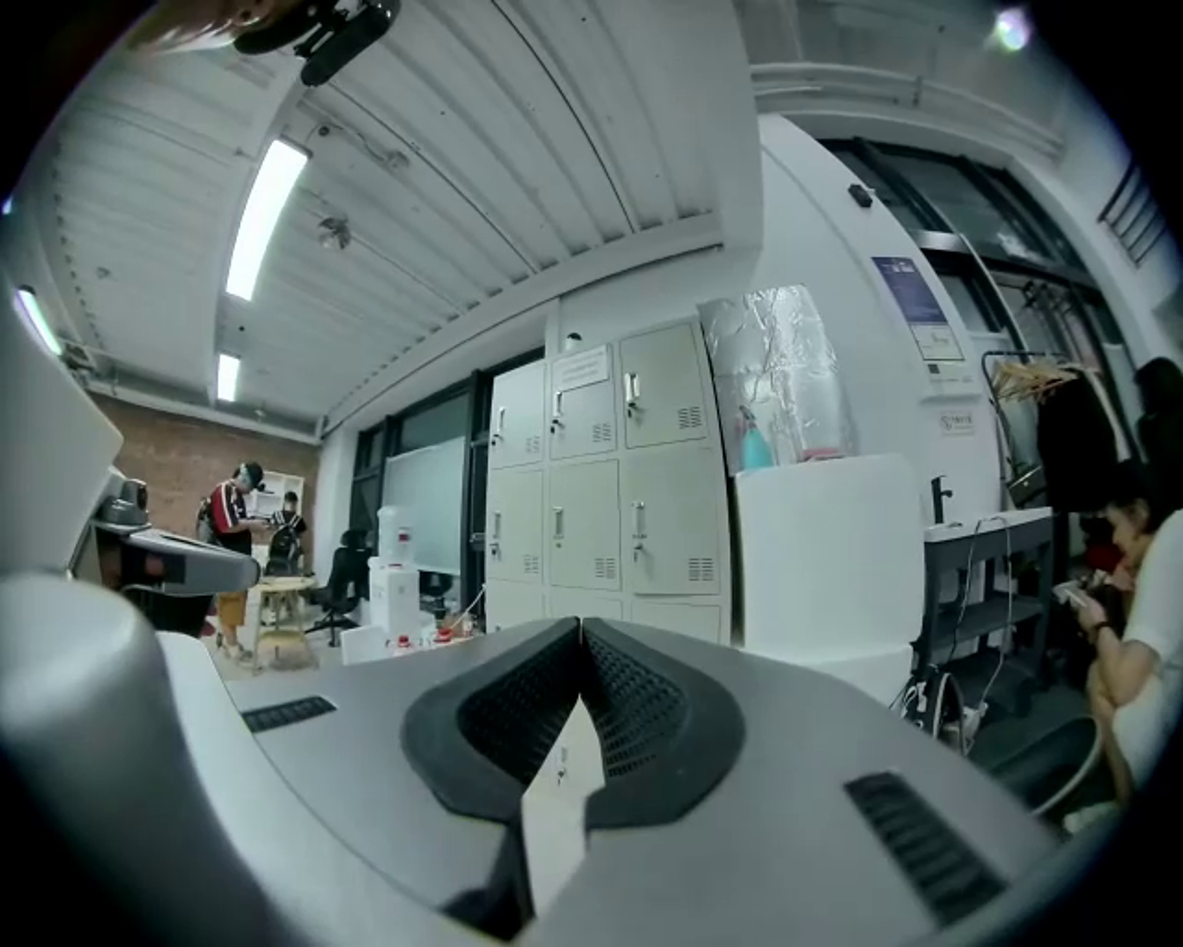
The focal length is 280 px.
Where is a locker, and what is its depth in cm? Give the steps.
Pixel: (658, 363)
Edges: (622, 391), (701, 380)
Span in the image = √((701 - 622)² + (391 - 380)²) = 80 px
Real span ≈ 26.4 cm
Depth = focal length × real span / span in the image = 280 × 26.4 / 80 = 92.4 cm
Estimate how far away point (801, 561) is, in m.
0.588
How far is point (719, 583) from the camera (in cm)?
71.4
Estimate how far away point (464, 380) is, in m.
2.603
